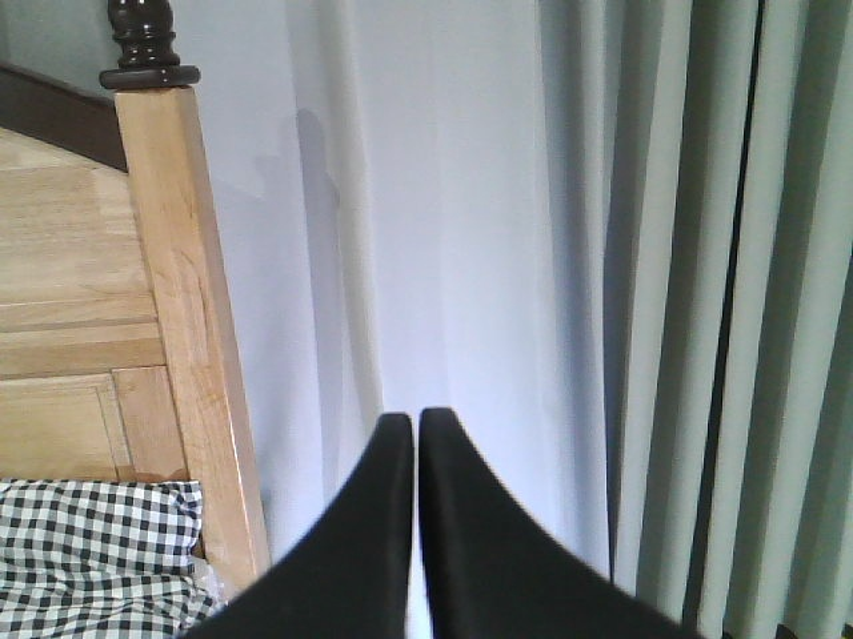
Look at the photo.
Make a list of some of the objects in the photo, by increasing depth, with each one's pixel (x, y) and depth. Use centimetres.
black white checkered cloth: [79, 559]; 72.3 cm
wooden bed frame: [119, 361]; 73.7 cm
white curtain: [615, 237]; 91.4 cm

